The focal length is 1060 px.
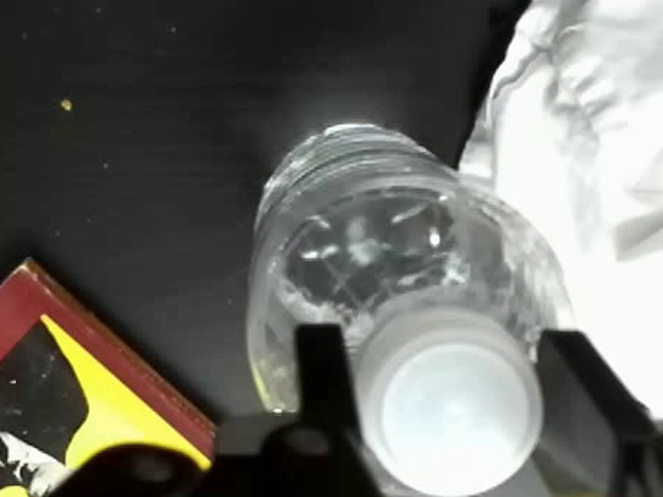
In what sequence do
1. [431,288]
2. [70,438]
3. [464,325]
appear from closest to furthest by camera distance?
[464,325] → [431,288] → [70,438]

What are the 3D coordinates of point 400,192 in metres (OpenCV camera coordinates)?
(0.013, -0.011, 0.210)

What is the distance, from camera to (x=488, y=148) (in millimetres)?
339

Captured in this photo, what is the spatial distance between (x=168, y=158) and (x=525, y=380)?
0.666 feet

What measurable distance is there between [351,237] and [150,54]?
6.26 inches

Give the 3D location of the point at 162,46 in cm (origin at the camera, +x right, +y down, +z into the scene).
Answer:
(-5.5, -6.5, 33.8)

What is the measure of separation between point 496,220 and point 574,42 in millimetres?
131

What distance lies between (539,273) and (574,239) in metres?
0.124

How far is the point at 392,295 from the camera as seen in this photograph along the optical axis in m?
0.190

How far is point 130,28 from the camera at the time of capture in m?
0.336

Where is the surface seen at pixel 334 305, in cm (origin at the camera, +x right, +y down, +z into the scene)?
(0.0, 1.1, 19.7)

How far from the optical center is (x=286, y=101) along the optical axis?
1.129ft

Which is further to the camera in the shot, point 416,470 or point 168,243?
point 168,243

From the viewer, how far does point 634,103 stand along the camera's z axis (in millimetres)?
310

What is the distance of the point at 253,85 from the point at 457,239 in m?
0.157

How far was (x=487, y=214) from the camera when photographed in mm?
207

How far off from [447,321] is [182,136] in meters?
0.194

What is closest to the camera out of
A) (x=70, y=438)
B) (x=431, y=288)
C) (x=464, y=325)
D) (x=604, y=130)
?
(x=464, y=325)

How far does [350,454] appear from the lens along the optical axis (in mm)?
125

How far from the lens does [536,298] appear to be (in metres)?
0.200

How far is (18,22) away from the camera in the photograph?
13.14 inches

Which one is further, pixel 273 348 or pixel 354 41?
pixel 354 41

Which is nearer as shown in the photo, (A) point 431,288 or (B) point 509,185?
(A) point 431,288
